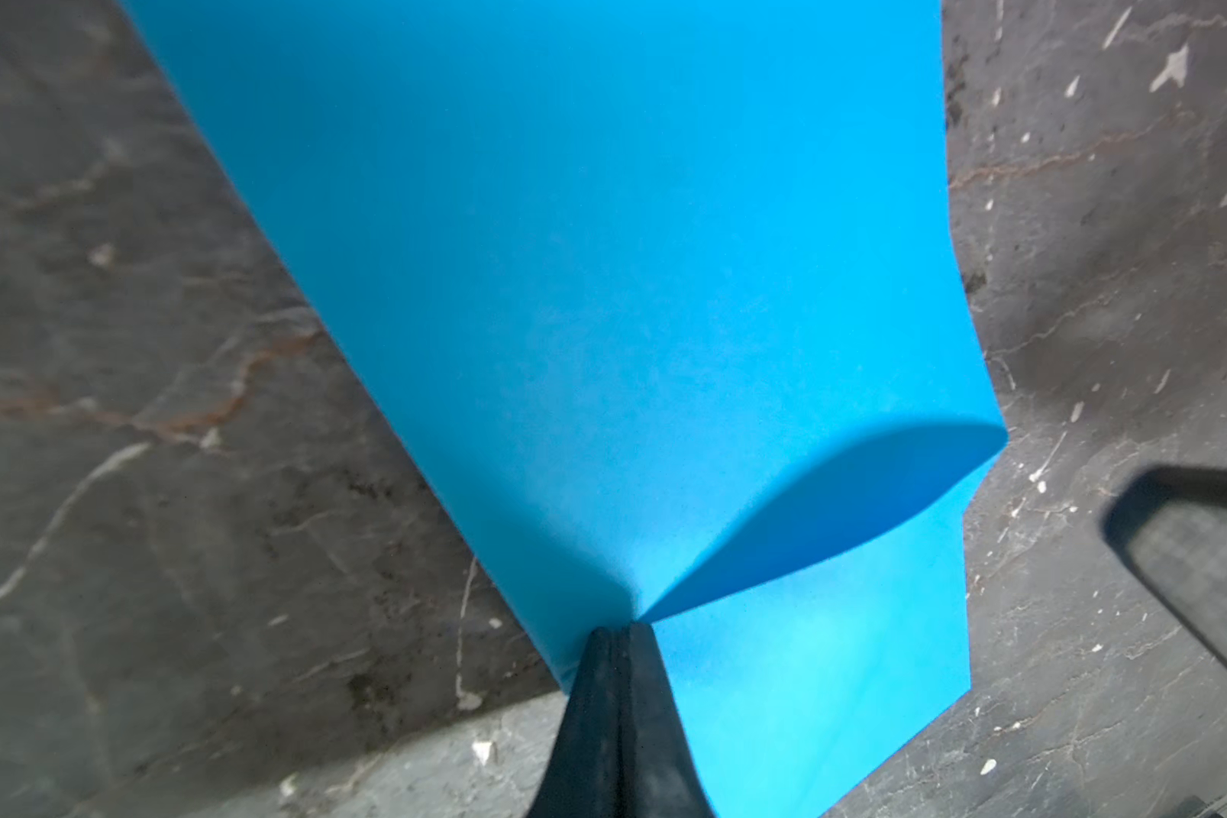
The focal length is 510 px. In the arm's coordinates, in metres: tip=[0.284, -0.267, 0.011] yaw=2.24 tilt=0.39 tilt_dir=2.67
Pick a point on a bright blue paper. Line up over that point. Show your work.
Bright blue paper: at (761, 415)
Spot straight below the gripper: (610, 651)
Offset right in the image ~ 0.027 m
Offset up in the image ~ 0.042 m
Image right, in the arm's axes = (cos(yaw), sin(yaw)) = (cos(2.24), sin(2.24)) = (-0.620, 0.784)
Image up, in the arm's axes = (-sin(yaw), cos(yaw)) = (-0.784, -0.620)
Move = offset right * image right + offset up * image up = 0.027 * (-0.620, 0.784) + 0.042 * (-0.784, -0.620) = (-0.050, -0.005) m
New position = tip + move = (0.284, -0.267) + (-0.050, -0.005) = (0.234, -0.272) m
Length of the move = sqrt((-0.050)**2 + (-0.005)**2) = 0.050 m
Lined up already (within 0.02 m)? 0.050 >= 0.02, so no
